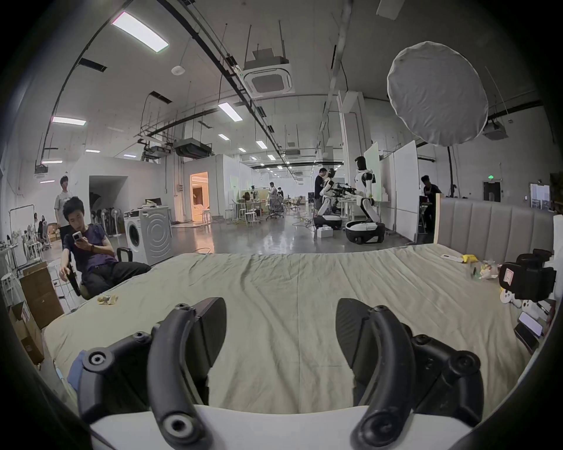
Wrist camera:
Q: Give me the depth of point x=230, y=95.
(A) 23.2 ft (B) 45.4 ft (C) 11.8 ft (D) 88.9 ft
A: C
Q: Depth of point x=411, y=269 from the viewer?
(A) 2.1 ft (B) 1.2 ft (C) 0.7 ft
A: A
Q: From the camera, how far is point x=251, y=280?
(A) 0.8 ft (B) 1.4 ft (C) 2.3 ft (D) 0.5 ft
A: C
